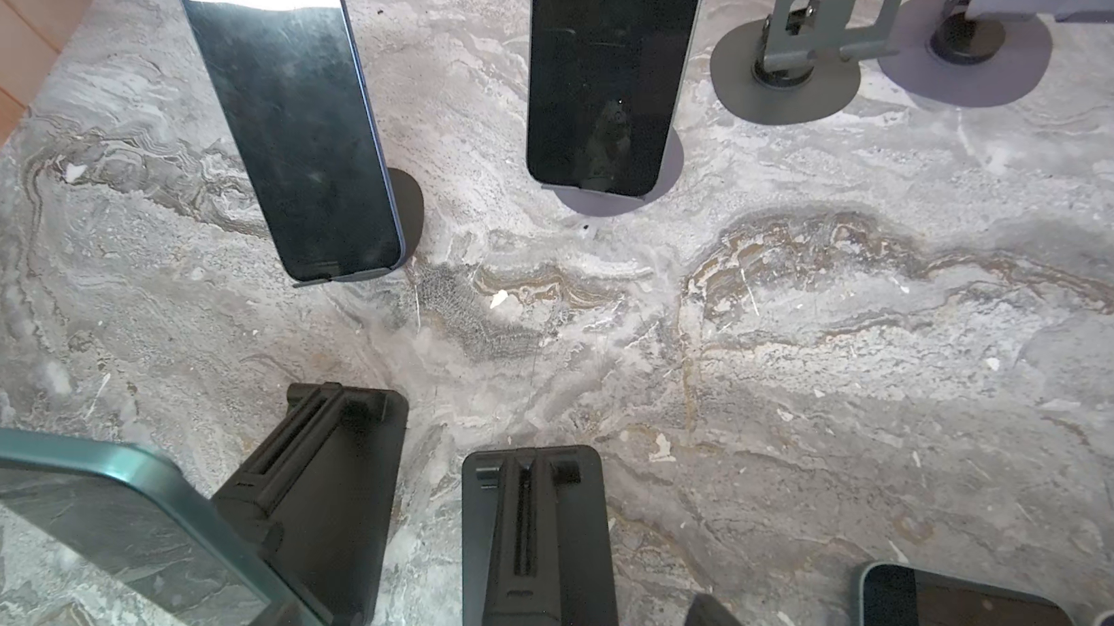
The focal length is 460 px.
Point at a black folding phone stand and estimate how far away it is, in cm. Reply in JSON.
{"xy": [348, 435], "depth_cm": 24.8}
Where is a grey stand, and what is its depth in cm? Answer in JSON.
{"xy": [597, 208], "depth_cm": 27.8}
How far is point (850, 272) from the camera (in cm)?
23.8
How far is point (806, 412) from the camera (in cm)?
22.1
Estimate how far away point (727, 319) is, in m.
0.242
